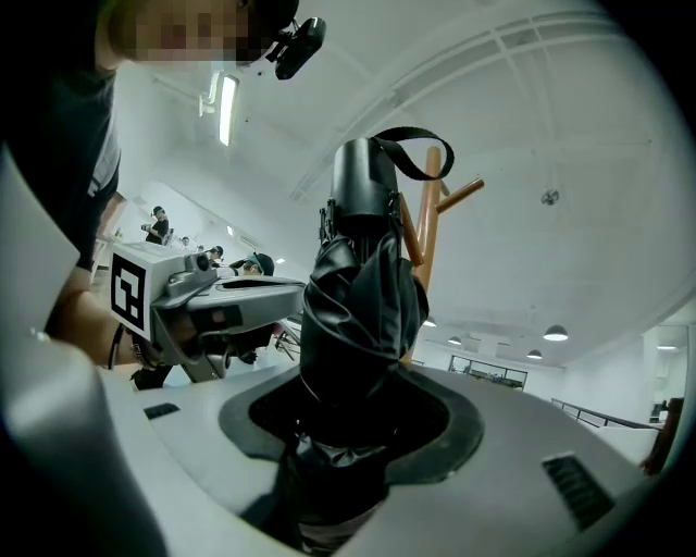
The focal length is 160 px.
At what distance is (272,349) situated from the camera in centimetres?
165.7

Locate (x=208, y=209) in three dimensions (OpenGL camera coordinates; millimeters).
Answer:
(-3036, 1526, -2766)

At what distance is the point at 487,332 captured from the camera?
4.979 metres

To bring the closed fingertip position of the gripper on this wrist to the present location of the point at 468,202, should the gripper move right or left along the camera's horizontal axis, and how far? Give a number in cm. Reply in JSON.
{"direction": "right", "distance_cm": 184.6}

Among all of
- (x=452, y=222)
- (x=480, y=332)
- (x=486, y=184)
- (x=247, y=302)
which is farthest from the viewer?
(x=480, y=332)

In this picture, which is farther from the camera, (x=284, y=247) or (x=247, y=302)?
(x=284, y=247)

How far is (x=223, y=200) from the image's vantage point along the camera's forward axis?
2949 millimetres

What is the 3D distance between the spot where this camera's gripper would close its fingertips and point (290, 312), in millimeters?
57

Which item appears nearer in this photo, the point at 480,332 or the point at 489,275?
the point at 489,275

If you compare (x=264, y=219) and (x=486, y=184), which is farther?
(x=264, y=219)

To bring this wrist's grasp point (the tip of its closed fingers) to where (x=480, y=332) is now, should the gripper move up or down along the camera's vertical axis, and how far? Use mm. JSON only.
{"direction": "down", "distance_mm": 1925}

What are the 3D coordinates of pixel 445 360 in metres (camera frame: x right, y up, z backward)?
(3.927, -3.284, -5.738)

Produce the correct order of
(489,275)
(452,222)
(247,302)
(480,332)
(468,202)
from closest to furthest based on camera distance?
(247,302), (468,202), (452,222), (489,275), (480,332)

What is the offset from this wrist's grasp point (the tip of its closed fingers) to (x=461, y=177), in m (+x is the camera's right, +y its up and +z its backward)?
(1.560, 1.455, -1.681)

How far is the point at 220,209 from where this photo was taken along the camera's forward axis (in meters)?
2.959

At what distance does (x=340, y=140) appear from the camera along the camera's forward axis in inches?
71.27

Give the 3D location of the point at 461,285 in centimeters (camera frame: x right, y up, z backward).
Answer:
(316.9, -16.1, -409.1)

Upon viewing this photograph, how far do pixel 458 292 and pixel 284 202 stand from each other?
5307mm

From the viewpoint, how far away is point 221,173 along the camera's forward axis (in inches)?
104.25

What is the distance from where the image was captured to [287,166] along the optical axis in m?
2.614

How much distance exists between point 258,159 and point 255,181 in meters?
0.572

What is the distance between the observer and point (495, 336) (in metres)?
4.848

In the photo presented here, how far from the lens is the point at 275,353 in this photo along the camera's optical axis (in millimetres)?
1618

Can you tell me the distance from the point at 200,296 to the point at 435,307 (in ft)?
18.995

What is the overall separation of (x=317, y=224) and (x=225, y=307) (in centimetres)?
391.4

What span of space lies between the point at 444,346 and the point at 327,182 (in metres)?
7.130

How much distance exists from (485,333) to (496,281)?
3.090 metres
